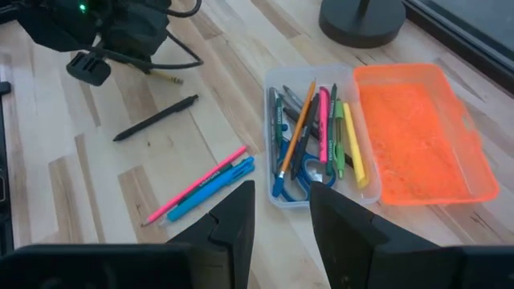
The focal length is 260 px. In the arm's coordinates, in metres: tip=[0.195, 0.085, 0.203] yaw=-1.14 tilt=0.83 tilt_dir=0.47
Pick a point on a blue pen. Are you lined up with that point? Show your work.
Blue pen: at (245, 168)
Where the gripper would land if lowered straight down: (273, 247)
Error right in the image ≈ -0.036 m
Error up in the image ≈ 0.099 m
Image right, in the arm's axes = (cos(yaw), sin(yaw)) = (cos(-1.14), sin(-1.14)) = (0.418, -0.909)
Image up, in the arm's axes = (-sin(yaw), cos(yaw)) = (0.909, 0.418)
Move = error right × image right + error up × image up = -0.036 × (0.418, -0.909) + 0.099 × (0.909, 0.418) = (0.075, 0.074) m
New position = tip + move = (0.195, 0.085) + (0.075, 0.074) = (0.270, 0.159) m
Length of the move = √(0.075² + 0.074²) = 0.105 m
Lined up (within 0.02 m)? 0.105 ≥ 0.02, so no
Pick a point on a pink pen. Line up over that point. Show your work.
Pink pen: at (324, 92)
Where the gripper would land if lowered straight down: (273, 247)
Error right in the image ≈ 0.082 m
Error up in the image ≈ 0.220 m
Image right, in the arm's axes = (cos(yaw), sin(yaw)) = (cos(-1.14), sin(-1.14)) = (0.418, -0.909)
Image up, in the arm's axes = (-sin(yaw), cos(yaw)) = (0.909, 0.418)
Move = error right × image right + error up × image up = 0.082 × (0.418, -0.909) + 0.220 × (0.909, 0.418) = (0.234, 0.017) m
New position = tip + move = (0.195, 0.085) + (0.234, 0.017) = (0.429, 0.102) m
Length of the move = √(0.234² + 0.017²) = 0.235 m
Lined up already (within 0.02 m)? 0.235 ≥ 0.02, so no
